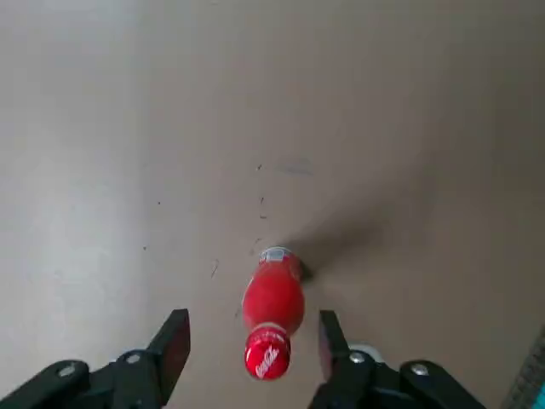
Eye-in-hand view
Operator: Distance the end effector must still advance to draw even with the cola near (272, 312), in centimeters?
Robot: I'd say 6.7 cm.
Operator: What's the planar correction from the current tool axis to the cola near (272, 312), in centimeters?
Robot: Shift 0.8 cm right and 2.6 cm down.
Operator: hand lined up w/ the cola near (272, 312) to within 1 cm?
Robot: No
